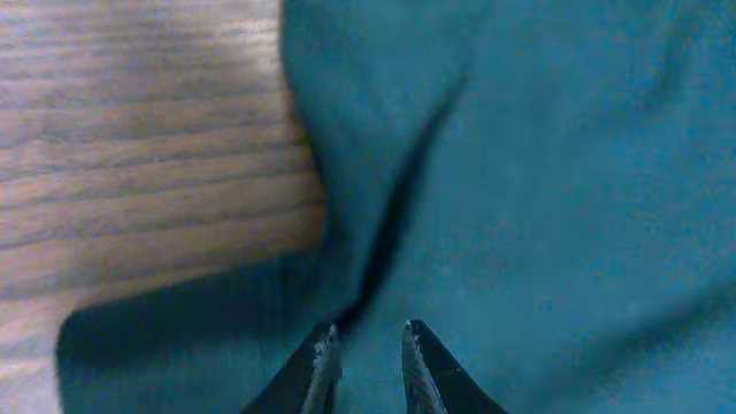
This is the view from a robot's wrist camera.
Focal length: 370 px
I want to know how far pixel x=119, y=374 is from the camera. Answer in millimetres. Roughly is fine. Write numbers in words. One hundred twenty millimetres
is pixel x=557, y=252 behind pixel x=146, y=345 depth-wise
Return a boolean. True
What's the depth to pixel x=715, y=252? Answer in millimetres. Roughly is fine. Write numbers in words. One hundred ninety millimetres
